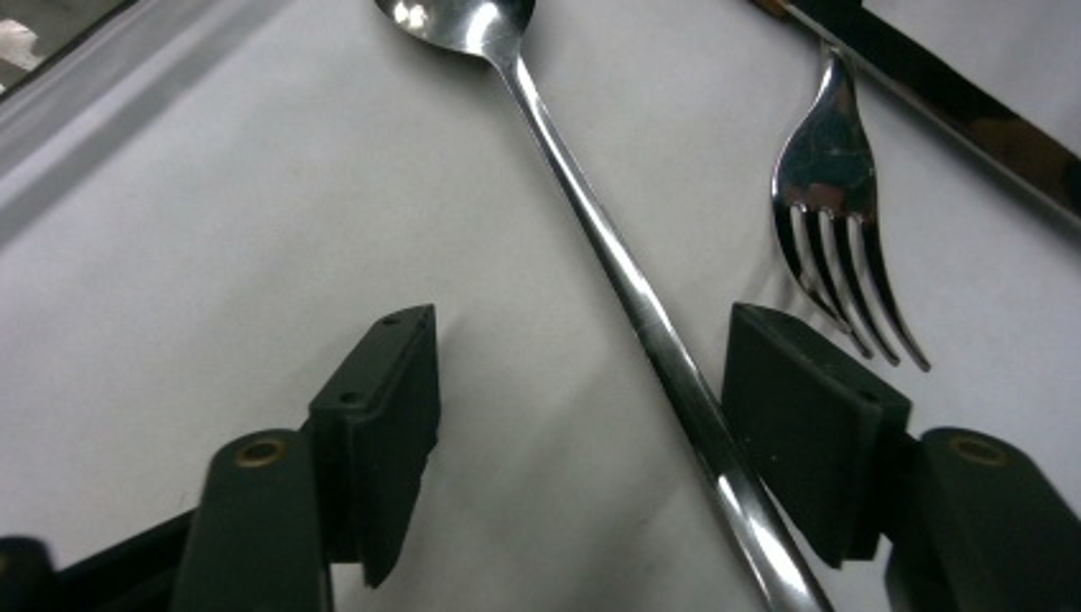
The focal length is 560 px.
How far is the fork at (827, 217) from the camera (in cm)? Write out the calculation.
True size ≈ 2.4 cm
Opposite edges: (775, 231), (874, 205)
Size in the image = √((874 − 775)² + (231 − 205)²) = 102 px
Depth = focal length × true size / size in the image = 560 × 2.4 / 102 = 13.2 cm
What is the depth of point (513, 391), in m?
0.109
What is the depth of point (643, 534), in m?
0.103
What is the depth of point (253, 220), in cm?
11.6
